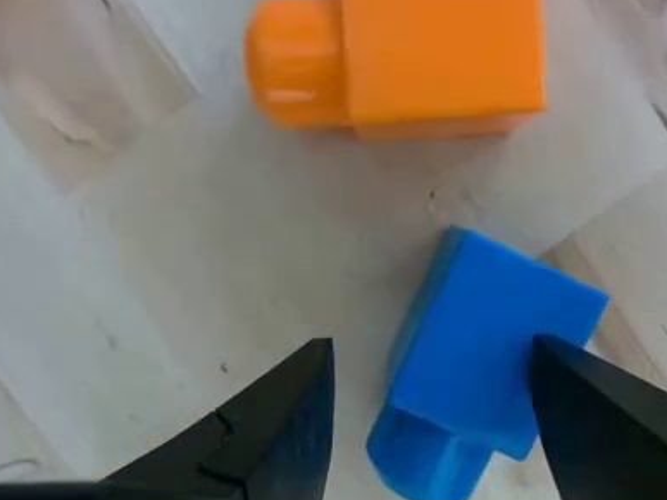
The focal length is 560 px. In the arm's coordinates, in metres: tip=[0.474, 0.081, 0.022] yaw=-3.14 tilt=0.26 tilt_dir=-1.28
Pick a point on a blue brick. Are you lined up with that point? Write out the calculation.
Blue brick: pixel (481, 371)
Where the gripper would land: (447, 366)
Gap right in the image: about 0.007 m
Gap up in the image: about -0.001 m
Image right, in the arm's axes = (cos(yaw), sin(yaw)) = (cos(-3.14), sin(-3.14)) = (-1.000, -0.002)
Image up, in the arm's axes = (-sin(yaw), cos(yaw)) = (0.002, -1.000)
Move = gap right * image right + gap up * image up = 0.007 * (-1.000, -0.002) + (-0.001) * (0.002, -1.000) = (-0.007, 0.001) m
Target = tip + move = (0.474, 0.081) + (-0.007, 0.001) = (0.467, 0.082) m
Distance to move = sqrt((-0.007)^2 + 0.001^2) = 0.007 m
Lined up (within 0.02 m)? 0.007 < 0.02, so yes
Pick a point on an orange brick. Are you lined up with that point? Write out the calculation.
Orange brick: pixel (421, 43)
Where the gripper would land: (447, 366)
Gap right in the image: about -0.006 m
Gap up in the image: about 0.061 m
Image right, in the arm's axes = (cos(yaw), sin(yaw)) = (cos(-3.14), sin(-3.14)) = (-1.000, -0.002)
Image up, in the arm's axes = (-sin(yaw), cos(yaw)) = (0.002, -1.000)
Move = gap right * image right + gap up * image up = -0.006 * (-1.000, -0.002) + 0.061 * (0.002, -1.000) = (0.006, -0.061) m
Target = tip + move = (0.474, 0.081) + (0.006, -0.061) = (0.480, 0.020) m
Distance to move = sqrt(0.006^2 + (-0.061)^2) = 0.061 m
Lined up (within 0.02 m)? 0.061 >= 0.02, so no
